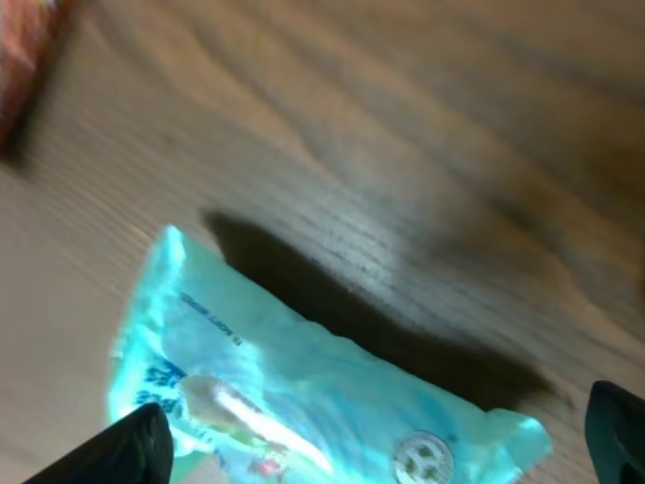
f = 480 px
How far are you from the packet near <347, 446>? Measure from the fingertips. Answer in inches.
-> 0.8 inches.
